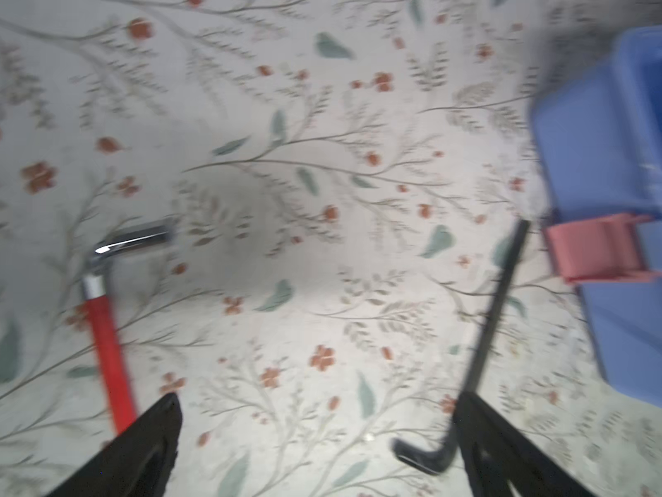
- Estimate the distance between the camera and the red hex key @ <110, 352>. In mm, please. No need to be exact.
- 149 mm
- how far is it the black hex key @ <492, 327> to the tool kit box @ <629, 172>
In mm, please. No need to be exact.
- 136 mm
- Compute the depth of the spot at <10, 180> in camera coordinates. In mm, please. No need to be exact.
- 148 mm
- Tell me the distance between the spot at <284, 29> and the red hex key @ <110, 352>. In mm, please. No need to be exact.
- 228 mm
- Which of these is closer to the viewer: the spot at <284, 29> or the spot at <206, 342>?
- The spot at <206, 342>
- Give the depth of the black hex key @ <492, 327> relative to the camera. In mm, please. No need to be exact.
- 230 mm
